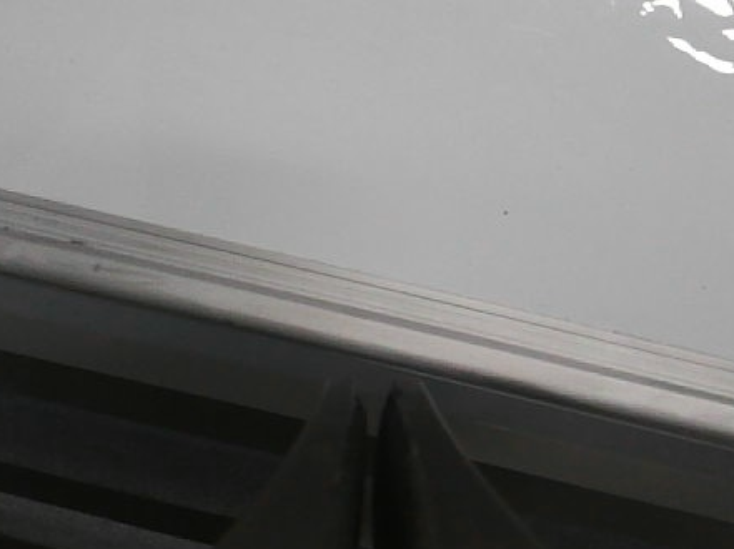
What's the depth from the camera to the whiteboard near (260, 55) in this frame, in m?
Approx. 0.198 m.
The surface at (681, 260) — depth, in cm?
Approx. 20.2 cm.
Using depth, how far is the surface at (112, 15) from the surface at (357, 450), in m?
Approx. 0.145 m.
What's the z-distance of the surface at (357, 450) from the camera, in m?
Approx. 0.094 m.
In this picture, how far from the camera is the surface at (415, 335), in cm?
Approx. 19.7 cm.
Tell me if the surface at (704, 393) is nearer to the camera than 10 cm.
No.
